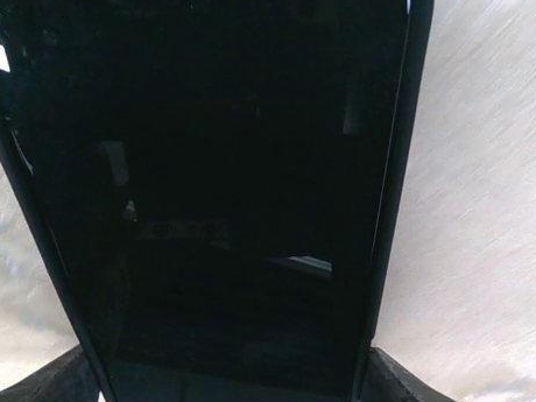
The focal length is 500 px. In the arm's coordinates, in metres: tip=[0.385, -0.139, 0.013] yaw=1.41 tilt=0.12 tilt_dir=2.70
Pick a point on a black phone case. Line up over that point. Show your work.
Black phone case: pixel (223, 221)
Spot straight below the gripper: (231, 354)
Error right in the image ~ -0.002 m
Error up in the image ~ 0.053 m
Image right, in the arm's axes = (cos(yaw), sin(yaw)) = (cos(1.41), sin(1.41)) = (0.160, 0.987)
Image up, in the arm's axes = (-sin(yaw), cos(yaw)) = (-0.987, 0.160)
Move = error right * image right + error up * image up = -0.002 * (0.160, 0.987) + 0.053 * (-0.987, 0.160) = (-0.053, 0.007) m
Goal = tip + move = (0.385, -0.139) + (-0.053, 0.007) = (0.332, -0.132) m
Length of the move = sqrt((-0.053)**2 + 0.007**2) = 0.053 m
Lined up to begin with (within 0.02 m)? 0.053 >= 0.02, so no
